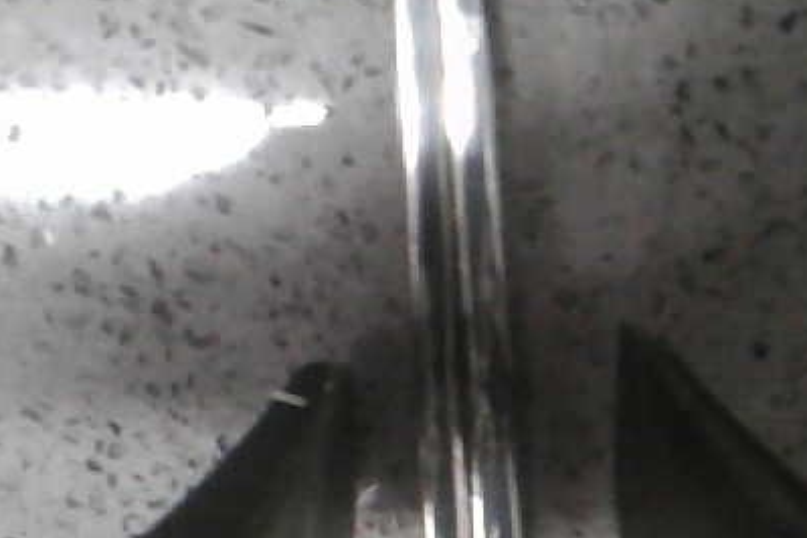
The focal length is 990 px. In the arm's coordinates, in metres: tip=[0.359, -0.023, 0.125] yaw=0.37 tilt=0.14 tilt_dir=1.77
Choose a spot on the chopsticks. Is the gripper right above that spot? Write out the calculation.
Chopsticks: pixel (452, 205)
Where the gripper would land: (495, 395)
Offset right in the picture ≈ -0.005 m
Offset up in the picture ≈ 0.026 m
Picture right, in the arm's axes = (cos(yaw), sin(yaw)) = (cos(0.37), sin(0.37)) = (0.932, 0.362)
Picture up, in the arm's axes = (-sin(yaw), cos(yaw)) = (-0.362, 0.932)
Move = offset right × picture right + offset up × picture up = -0.005 × (0.932, 0.362) + 0.026 × (-0.362, 0.932) = (-0.014, 0.022) m
Goal = tip + move = (0.359, -0.023) + (-0.014, 0.022) = (0.345, -0.001) m
Length of the move = √((-0.014)² + 0.022²) = 0.026 m
Lined up (within 0.02 m)? 0.026 ≥ 0.02, so no
